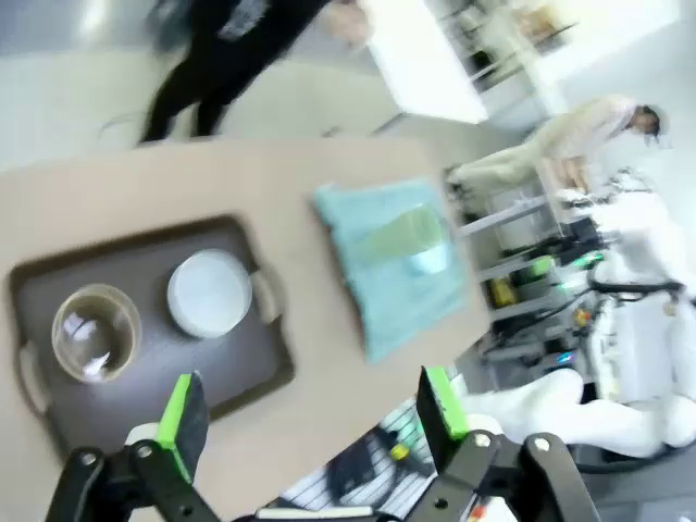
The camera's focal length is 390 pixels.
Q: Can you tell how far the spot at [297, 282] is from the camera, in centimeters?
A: 69.9 cm
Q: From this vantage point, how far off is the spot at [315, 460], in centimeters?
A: 62.0 cm
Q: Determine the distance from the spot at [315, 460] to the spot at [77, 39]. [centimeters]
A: 192.8 cm
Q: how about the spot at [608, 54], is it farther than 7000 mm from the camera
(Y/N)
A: N
